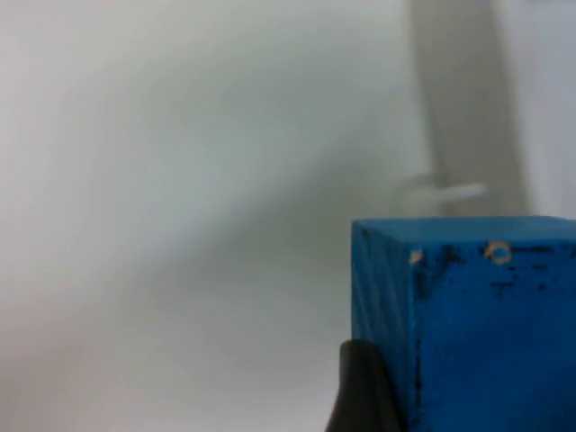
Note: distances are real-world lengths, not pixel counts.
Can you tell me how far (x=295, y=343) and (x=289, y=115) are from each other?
0.118 m

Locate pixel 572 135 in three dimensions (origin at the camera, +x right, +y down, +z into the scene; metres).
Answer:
(0.163, -0.055, 0.317)

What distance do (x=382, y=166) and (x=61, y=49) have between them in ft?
0.564

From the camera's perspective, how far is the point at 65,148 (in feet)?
0.871

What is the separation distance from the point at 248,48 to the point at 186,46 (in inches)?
1.25

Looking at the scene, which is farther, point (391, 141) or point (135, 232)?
point (391, 141)

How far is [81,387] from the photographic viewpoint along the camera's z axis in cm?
25.6

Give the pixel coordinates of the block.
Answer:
(468,316)

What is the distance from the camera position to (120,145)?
0.887 ft

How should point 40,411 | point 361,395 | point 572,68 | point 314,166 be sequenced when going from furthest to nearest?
point 572,68 → point 314,166 → point 40,411 → point 361,395

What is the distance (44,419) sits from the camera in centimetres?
25.1

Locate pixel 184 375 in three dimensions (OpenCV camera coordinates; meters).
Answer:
(-0.049, 0.069, 0.265)

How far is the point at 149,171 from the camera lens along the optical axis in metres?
0.271

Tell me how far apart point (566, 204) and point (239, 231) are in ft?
0.607

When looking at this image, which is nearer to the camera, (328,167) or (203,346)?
(203,346)

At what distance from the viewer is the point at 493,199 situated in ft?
0.997

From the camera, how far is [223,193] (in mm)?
277

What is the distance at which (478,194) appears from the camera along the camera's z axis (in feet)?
0.993
